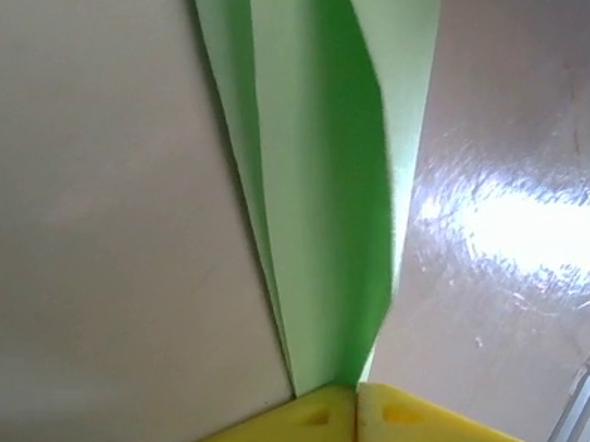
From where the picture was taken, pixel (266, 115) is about 6.5 centimeters away.
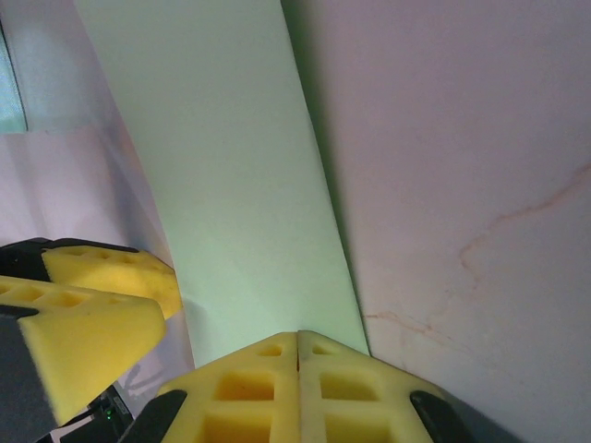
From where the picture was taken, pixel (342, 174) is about 6.9 centimeters away.
